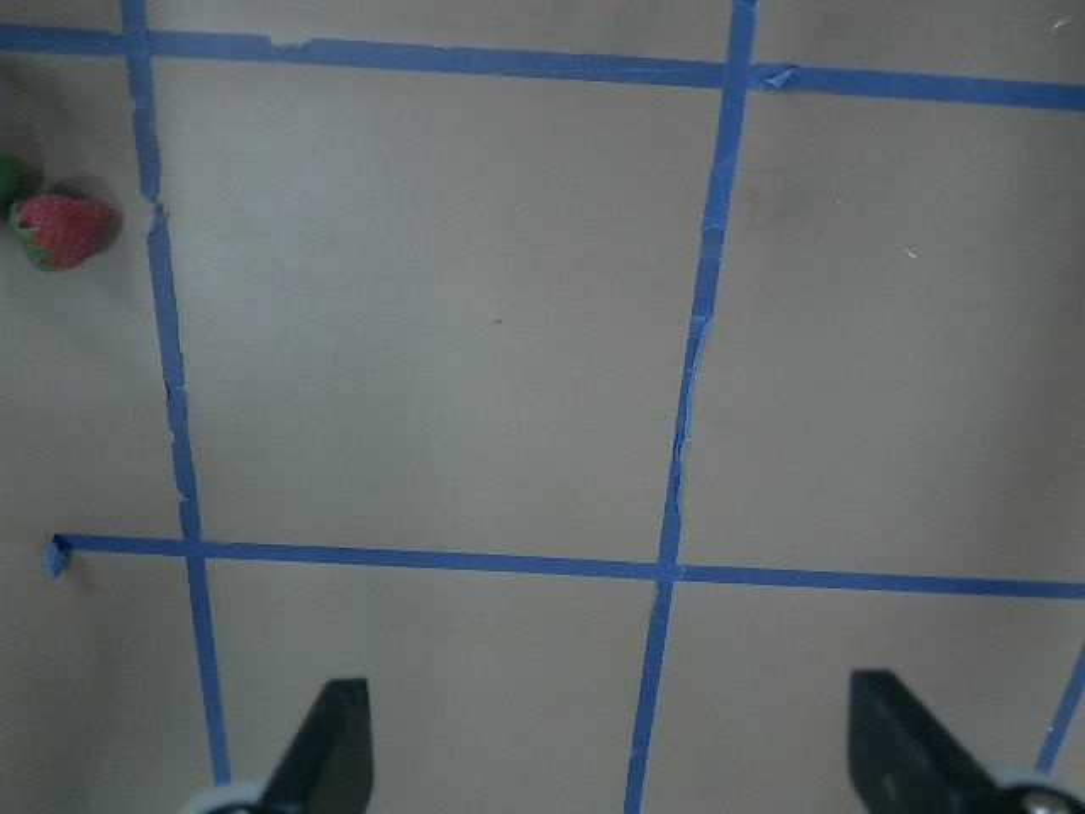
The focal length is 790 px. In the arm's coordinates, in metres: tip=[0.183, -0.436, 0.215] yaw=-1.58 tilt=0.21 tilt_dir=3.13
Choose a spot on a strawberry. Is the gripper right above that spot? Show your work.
Strawberry: pixel (61, 229)
Spot straight below the gripper: (573, 386)
Error right in the image ≈ -0.211 m
Error up in the image ≈ 0.081 m
Image right, in the arm's axes = (cos(yaw), sin(yaw)) = (cos(-1.58), sin(-1.58)) = (-0.009, -1.000)
Image up, in the arm's axes = (-sin(yaw), cos(yaw)) = (1.000, -0.009)
Move = error right × image right + error up × image up = -0.211 × (-0.009, -1.000) + 0.081 × (1.000, -0.009) = (0.083, 0.210) m
Goal = tip + move = (0.183, -0.436) + (0.083, 0.210) = (0.266, -0.226) m
Length of the move = √(0.083² + 0.210²) = 0.226 m
Lined up (within 0.02 m)? 0.226 ≥ 0.02, so no
